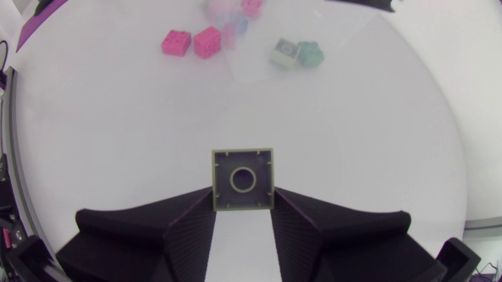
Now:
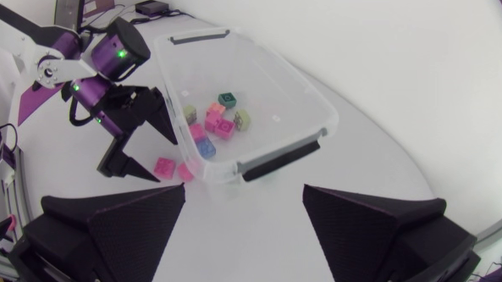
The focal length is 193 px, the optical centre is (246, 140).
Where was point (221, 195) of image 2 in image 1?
[249, 76]
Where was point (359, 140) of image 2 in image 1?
[404, 63]
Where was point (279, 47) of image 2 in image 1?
out of view
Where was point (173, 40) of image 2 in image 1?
out of view
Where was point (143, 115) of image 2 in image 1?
out of view
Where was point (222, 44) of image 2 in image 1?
out of view
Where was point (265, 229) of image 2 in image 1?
[306, 130]
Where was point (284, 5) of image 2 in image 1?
out of view
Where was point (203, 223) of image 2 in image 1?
[221, 110]
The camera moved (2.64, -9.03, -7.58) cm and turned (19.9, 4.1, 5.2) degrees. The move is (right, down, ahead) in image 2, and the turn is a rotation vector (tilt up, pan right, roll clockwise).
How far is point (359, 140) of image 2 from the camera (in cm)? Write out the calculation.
Same point in image 1: (404, 63)
Lens distortion: too large to triangulate
Depth by eye ≈ 46.3 cm
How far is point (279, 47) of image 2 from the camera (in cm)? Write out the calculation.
Same point in image 1: out of view, so can't triangulate
Depth by eye ≈ 62.3 cm
